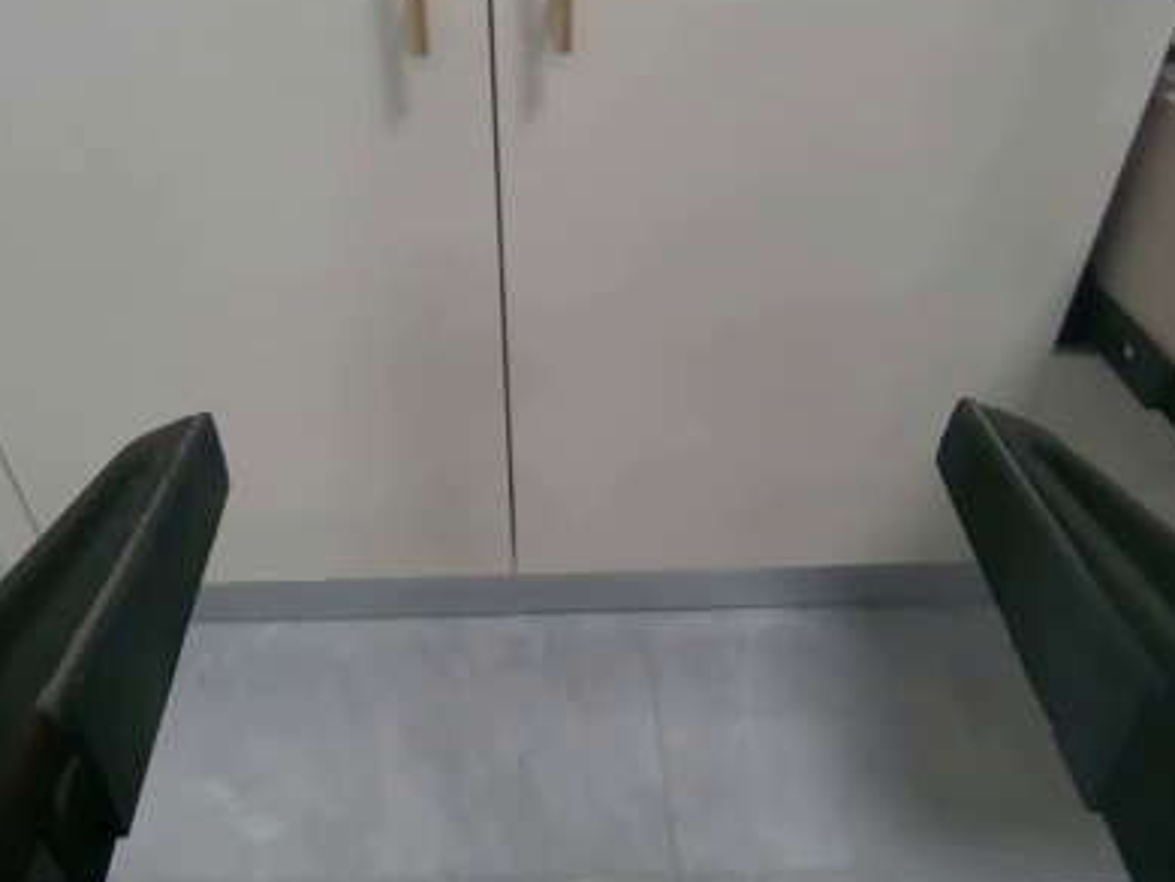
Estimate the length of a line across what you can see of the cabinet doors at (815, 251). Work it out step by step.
Real size ≈ 41.4 cm
Endpoints: (504, 251), (1086, 251)
Size in pixels = 1086 - 504 = 582 px
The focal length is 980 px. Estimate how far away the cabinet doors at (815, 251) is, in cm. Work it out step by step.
Depth = focal length × real size / size in pixels = 980 × 41.4 / 582 = 69.7 cm
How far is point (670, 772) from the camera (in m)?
0.869
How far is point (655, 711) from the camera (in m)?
0.921
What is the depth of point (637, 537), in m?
0.880
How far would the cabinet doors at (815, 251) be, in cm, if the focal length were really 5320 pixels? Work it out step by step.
Depth = focal length × real size / size in pixels = 5320 × 41.4 / 582 = 378.4 cm
